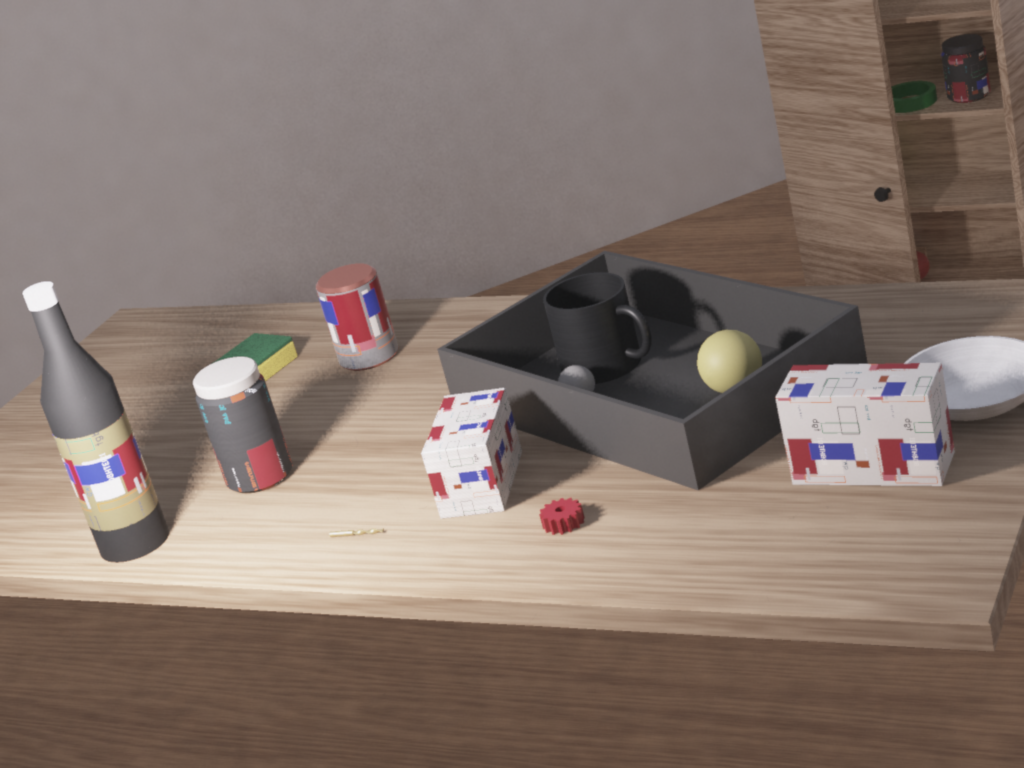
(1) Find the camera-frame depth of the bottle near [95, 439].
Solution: 190cm
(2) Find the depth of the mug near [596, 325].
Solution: 203cm
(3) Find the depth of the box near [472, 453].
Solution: 184cm
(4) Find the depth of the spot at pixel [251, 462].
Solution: 201cm
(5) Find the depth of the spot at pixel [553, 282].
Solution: 215cm
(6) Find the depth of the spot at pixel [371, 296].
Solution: 221cm
